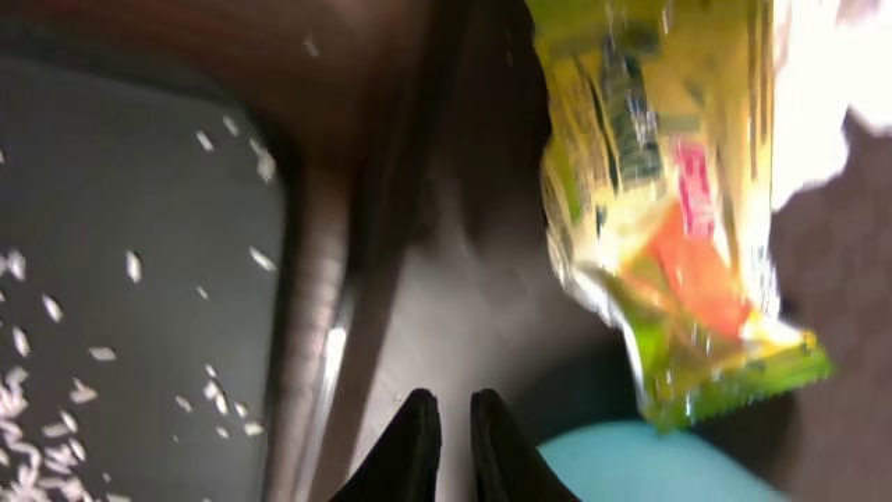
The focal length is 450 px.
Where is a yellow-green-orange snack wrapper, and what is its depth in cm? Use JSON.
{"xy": [669, 209], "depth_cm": 12.0}
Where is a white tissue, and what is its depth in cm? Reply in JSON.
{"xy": [836, 84], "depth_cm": 9.7}
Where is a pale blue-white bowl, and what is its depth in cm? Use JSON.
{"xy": [655, 467], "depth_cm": 15.1}
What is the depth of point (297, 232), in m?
0.120
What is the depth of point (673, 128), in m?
0.105
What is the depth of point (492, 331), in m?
0.136
